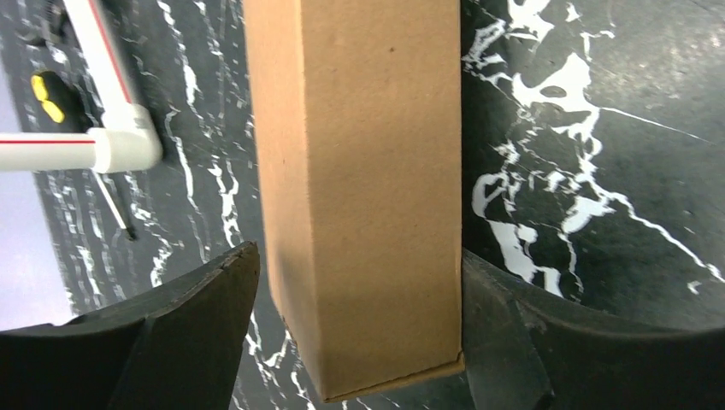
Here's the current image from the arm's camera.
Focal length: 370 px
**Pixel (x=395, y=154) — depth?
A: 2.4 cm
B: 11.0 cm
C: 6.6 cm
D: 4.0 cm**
B: 11.0 cm

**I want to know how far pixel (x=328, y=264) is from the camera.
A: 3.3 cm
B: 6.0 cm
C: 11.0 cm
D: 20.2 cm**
C: 11.0 cm

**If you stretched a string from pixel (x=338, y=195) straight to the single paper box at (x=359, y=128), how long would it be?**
2.0 cm

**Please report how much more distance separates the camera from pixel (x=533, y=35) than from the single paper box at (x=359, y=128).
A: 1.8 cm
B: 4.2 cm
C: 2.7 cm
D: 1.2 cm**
B: 4.2 cm

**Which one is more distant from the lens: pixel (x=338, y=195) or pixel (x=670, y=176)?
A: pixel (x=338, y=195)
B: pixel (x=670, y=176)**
B: pixel (x=670, y=176)

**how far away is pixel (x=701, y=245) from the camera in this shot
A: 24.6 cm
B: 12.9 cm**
B: 12.9 cm

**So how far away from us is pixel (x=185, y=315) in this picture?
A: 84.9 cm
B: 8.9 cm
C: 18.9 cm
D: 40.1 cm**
B: 8.9 cm

